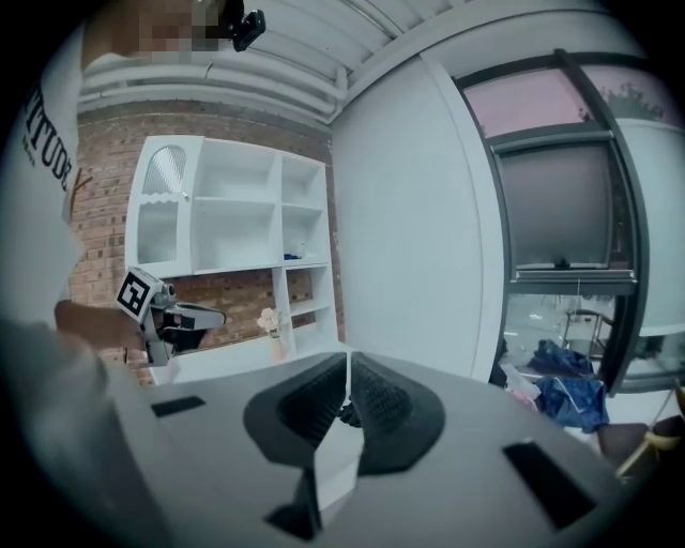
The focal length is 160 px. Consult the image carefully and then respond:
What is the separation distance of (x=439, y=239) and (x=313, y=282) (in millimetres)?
824

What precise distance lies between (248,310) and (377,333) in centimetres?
90.0

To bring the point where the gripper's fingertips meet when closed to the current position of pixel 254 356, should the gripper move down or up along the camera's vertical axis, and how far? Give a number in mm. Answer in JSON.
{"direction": "down", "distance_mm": 403}

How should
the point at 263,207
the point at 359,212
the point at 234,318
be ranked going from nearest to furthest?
the point at 263,207 → the point at 234,318 → the point at 359,212

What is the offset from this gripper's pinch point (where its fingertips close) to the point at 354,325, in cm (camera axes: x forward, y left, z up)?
(122.4, -6.8, -38.1)

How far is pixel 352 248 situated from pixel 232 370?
3.633ft

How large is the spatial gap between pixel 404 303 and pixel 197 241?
122.0 cm

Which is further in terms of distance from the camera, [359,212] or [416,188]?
[359,212]

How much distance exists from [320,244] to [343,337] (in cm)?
90.1

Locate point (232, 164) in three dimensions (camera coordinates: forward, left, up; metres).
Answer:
(0.718, 0.670, 0.645)

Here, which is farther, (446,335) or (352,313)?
(352,313)

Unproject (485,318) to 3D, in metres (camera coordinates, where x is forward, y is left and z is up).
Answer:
(0.608, -0.642, -0.204)

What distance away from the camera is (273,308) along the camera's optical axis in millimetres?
1030

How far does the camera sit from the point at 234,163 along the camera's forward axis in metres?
0.71

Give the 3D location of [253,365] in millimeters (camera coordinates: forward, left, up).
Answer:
(700, 486, -468)

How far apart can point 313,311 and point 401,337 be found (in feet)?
2.18

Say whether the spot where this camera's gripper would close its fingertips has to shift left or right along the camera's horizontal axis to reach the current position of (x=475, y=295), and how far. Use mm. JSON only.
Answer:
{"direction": "right", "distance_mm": 613}

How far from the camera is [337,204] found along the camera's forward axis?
4.418 ft

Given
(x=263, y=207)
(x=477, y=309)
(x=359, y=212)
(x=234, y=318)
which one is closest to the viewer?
(x=477, y=309)

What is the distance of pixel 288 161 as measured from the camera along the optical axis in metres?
0.80

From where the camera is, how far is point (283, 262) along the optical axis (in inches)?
30.53

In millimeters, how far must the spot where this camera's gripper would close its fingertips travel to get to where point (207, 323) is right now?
250

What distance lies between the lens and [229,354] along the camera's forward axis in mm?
743

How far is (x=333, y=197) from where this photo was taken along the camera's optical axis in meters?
1.35

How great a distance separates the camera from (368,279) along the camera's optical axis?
1.16m

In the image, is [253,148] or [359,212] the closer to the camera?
[253,148]

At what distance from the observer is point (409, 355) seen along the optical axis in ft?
3.11
